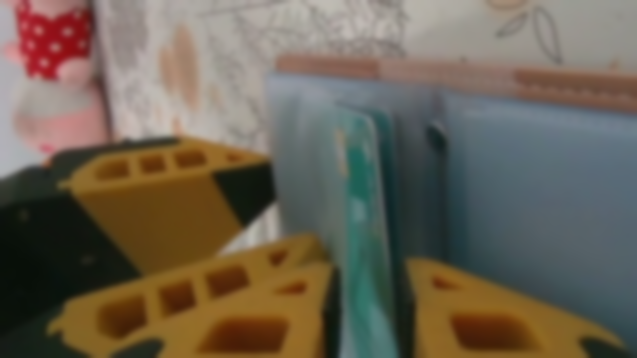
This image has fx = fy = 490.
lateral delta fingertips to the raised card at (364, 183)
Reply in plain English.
Approximately 0.1 cm to the left.
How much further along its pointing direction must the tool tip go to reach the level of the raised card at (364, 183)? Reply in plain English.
Looks like 2.5 cm.
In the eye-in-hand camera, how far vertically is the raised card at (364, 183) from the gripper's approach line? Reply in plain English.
Nudge it 0.6 cm up.
